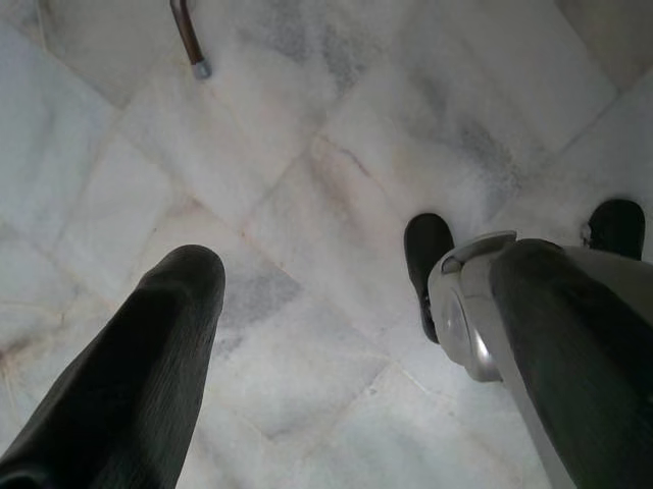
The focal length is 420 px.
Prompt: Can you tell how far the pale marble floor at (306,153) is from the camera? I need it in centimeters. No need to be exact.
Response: 61 cm

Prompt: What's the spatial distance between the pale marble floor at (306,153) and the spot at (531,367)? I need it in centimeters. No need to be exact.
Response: 55 cm

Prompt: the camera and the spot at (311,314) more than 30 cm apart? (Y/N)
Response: Y

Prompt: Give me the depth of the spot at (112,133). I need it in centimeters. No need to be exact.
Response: 64 cm

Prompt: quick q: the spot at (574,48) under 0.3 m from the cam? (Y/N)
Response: N

